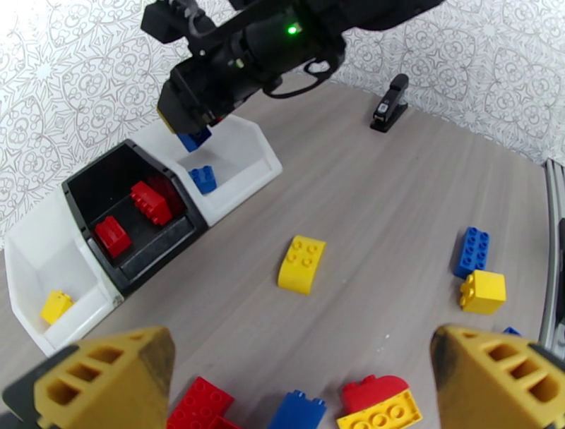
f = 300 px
[request] If the two objects switched spots, which would shift left in the camera's view, the blue brick at column 473, row 257 or the yellow brick at column 299, row 267?
[reply] the blue brick
[request] Swinging the camera right or left would put the blue brick at column 473, row 257 farther from the centre of view. Which is it?
[reply] left
